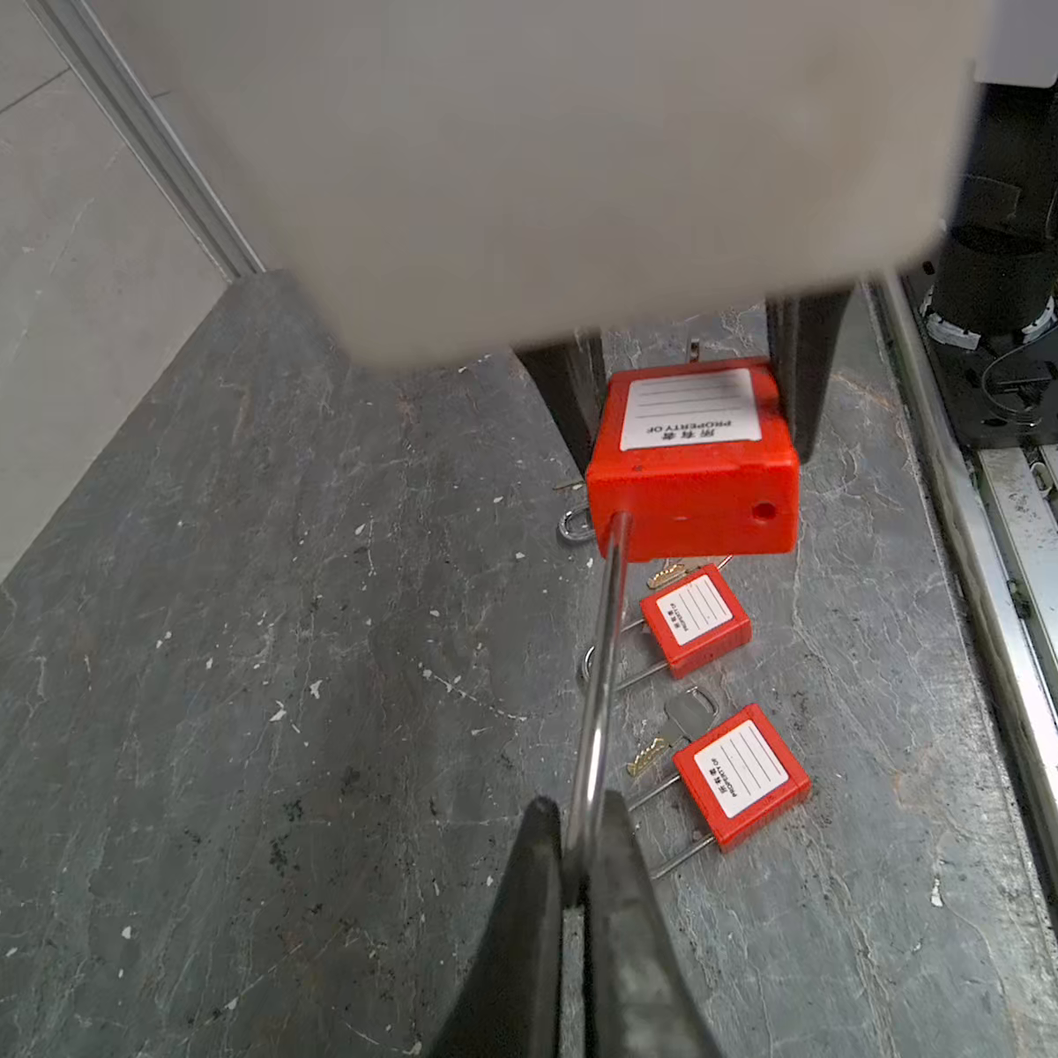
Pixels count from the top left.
1. If a fog effect that thickens with distance were added to this image, which of the silver key at (693,711) or the red padlock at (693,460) would stay more clearly visible?
The red padlock
2. If the two objects were actually the same size, which would look smaller in the image, the silver key at (693,711) or the red padlock?
The silver key
